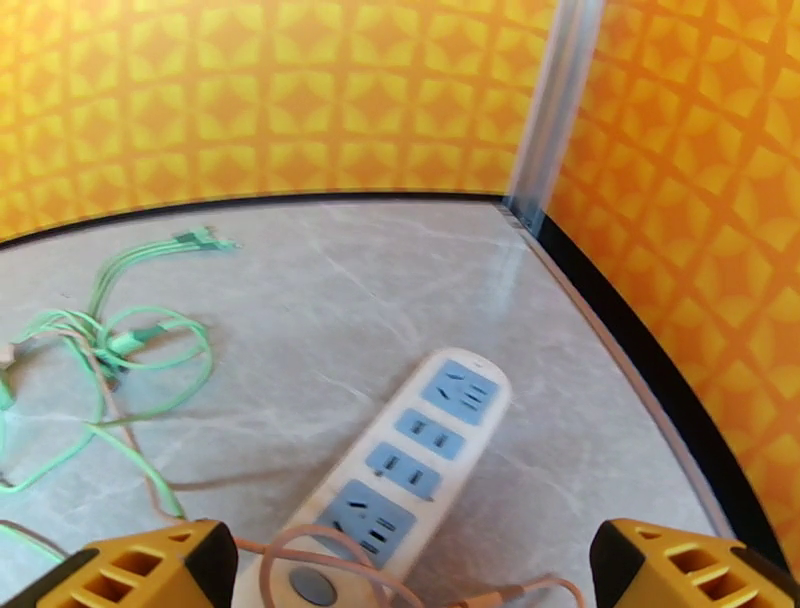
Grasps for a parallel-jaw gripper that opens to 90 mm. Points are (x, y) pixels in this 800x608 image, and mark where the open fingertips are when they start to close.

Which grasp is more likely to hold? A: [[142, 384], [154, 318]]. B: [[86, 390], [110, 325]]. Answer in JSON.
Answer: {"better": "A", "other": "slips"}

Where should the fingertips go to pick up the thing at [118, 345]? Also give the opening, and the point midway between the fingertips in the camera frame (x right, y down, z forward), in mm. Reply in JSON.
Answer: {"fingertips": [[126, 384], [135, 321]], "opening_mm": 57, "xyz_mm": [-183, 15, 224]}

